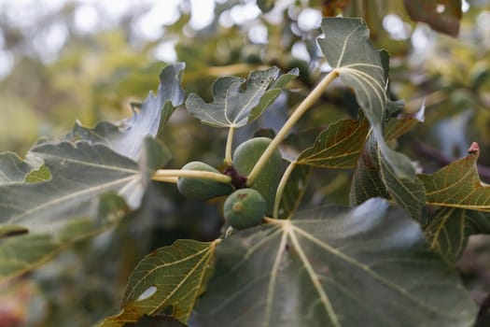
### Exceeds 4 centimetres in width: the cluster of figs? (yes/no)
yes

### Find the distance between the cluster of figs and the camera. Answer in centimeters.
46.6

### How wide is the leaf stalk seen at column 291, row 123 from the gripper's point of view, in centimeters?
0.5

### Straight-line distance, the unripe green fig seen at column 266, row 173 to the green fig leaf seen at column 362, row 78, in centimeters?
7.9

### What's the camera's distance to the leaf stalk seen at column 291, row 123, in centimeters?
46.8

